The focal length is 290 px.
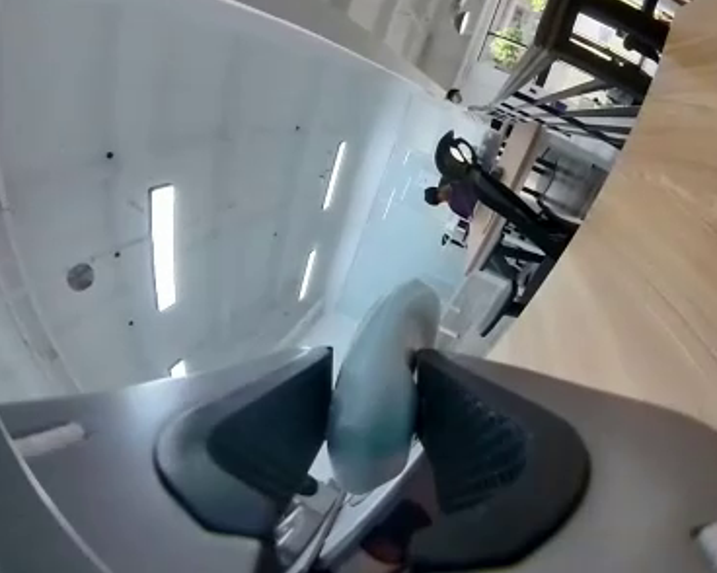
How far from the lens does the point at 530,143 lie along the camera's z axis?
1249mm

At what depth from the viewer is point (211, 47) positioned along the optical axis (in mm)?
2157

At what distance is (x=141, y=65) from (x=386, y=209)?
442.6cm

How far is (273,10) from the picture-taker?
3.175ft

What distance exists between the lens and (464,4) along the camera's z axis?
413.2 cm

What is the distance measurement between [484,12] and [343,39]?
17.843 ft

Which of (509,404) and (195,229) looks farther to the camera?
(195,229)

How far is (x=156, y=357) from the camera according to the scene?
405.8cm

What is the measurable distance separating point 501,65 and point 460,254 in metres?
4.210

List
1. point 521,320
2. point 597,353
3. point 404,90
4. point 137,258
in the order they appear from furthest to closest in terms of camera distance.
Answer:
point 404,90, point 137,258, point 521,320, point 597,353

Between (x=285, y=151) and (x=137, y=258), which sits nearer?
(x=137, y=258)

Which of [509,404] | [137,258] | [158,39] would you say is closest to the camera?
[509,404]

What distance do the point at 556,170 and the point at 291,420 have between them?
3.770 meters

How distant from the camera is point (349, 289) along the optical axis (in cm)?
661.7

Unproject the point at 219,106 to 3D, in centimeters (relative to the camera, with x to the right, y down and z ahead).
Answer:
(-163.3, -194.1, 273.3)

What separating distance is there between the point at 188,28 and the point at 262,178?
2.482 m

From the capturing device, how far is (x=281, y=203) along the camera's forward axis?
199.34 inches

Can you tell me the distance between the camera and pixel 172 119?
2346 mm

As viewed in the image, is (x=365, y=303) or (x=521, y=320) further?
(x=365, y=303)

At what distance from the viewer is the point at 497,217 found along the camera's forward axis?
1.525 m

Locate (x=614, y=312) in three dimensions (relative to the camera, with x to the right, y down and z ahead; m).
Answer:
(0.374, 0.062, 0.360)

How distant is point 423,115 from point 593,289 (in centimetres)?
488.0

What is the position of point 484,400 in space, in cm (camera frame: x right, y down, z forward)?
(3.2, 3.1, 7.4)
